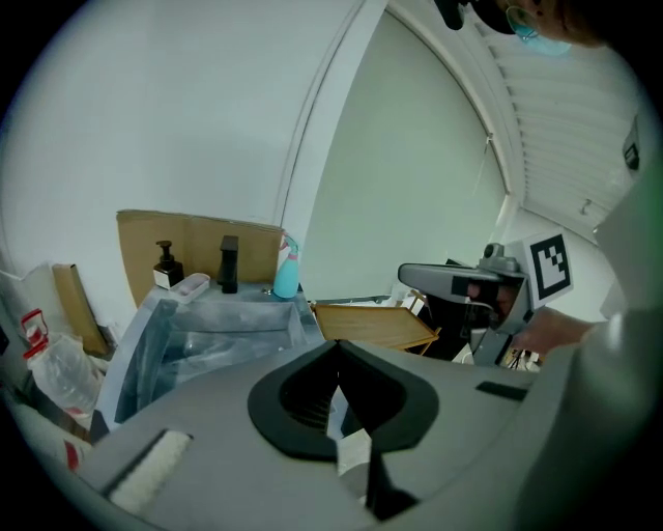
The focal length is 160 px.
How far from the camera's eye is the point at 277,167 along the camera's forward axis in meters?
0.44

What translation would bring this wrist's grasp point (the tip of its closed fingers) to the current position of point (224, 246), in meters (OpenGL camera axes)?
(-0.276, 0.097, -0.228)

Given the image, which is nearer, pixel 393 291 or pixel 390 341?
pixel 390 341

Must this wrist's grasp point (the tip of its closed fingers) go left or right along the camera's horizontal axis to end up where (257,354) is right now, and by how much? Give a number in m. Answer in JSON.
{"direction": "left", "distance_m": 0.239}

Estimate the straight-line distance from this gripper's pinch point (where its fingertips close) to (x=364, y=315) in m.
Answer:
0.72

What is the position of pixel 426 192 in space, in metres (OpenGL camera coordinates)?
(0.694, 0.538, -1.012)

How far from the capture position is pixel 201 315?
37.4 cm

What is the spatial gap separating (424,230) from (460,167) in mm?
736

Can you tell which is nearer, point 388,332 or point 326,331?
point 326,331

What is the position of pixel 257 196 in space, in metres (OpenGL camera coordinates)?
(-0.247, 0.221, -0.457)

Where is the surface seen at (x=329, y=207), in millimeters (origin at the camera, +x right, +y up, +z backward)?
(-19, 297, -796)

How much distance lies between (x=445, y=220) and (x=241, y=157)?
5.264ft

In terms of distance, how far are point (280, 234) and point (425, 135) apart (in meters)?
1.14

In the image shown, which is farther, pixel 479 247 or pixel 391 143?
pixel 479 247

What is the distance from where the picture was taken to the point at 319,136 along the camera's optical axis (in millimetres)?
429

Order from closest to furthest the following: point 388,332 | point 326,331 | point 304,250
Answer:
1. point 326,331
2. point 388,332
3. point 304,250

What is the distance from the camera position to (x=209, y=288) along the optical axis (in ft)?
1.34

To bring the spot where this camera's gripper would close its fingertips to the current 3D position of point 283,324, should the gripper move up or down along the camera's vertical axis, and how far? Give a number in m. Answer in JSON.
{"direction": "down", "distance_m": 0.158}

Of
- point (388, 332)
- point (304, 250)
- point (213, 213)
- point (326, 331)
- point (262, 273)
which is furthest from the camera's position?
point (304, 250)

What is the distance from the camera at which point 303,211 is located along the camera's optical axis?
0.53 metres

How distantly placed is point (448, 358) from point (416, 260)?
0.83 meters

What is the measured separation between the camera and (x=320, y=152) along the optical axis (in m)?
0.46

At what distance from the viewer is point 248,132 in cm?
35.3

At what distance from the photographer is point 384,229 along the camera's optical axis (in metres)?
1.01

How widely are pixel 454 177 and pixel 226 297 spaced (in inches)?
69.28

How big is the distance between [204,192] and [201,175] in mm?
52

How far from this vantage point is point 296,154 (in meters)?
0.44
